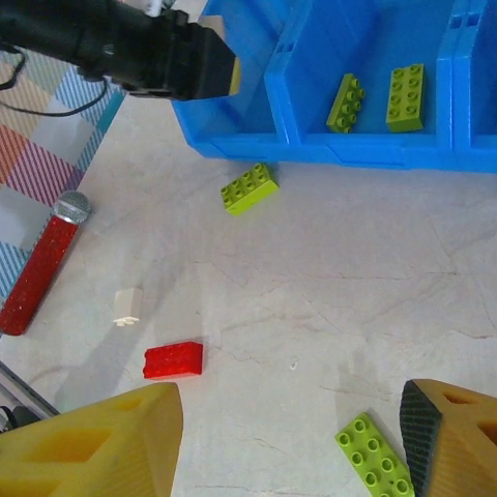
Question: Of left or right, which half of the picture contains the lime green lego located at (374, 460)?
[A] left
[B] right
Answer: [B] right

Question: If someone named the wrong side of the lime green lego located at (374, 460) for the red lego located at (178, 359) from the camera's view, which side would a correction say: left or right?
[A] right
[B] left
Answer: [B] left

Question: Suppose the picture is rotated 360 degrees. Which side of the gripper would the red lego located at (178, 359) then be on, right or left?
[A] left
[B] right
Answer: [A] left

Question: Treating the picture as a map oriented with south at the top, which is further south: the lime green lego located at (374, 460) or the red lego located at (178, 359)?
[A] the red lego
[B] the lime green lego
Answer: [A] the red lego

